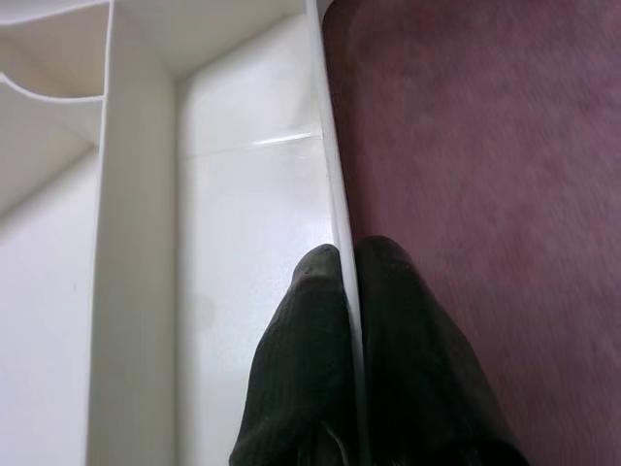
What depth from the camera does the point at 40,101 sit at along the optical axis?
6.56 inches

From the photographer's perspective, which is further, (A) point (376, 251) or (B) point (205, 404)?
(B) point (205, 404)

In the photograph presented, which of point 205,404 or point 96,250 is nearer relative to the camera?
point 96,250

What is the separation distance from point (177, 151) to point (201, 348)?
3.66 inches

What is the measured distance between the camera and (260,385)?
0.060 m

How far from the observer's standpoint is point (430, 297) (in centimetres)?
6.7

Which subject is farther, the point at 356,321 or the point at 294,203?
the point at 294,203

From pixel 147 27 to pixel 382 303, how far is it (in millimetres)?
167

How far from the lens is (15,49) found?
16.6 cm

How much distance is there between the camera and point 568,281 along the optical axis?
0.143m

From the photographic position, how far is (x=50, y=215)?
0.196m

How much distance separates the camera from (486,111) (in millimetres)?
173

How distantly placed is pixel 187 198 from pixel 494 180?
133mm

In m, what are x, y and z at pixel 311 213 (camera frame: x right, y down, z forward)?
(-0.001, -0.008, 0.161)

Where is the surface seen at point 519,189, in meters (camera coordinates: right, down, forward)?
(0.083, -0.017, 0.159)

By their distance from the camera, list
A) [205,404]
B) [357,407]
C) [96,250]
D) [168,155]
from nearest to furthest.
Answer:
1. [357,407]
2. [96,250]
3. [205,404]
4. [168,155]

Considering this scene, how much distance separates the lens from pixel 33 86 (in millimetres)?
176

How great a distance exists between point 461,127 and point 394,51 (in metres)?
0.053

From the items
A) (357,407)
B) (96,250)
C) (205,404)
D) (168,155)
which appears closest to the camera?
(357,407)

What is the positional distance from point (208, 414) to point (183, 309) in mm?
41

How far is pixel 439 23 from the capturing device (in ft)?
0.627

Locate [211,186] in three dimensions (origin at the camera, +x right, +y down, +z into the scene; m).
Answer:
(-0.047, -0.021, 0.177)

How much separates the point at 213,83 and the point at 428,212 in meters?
0.121
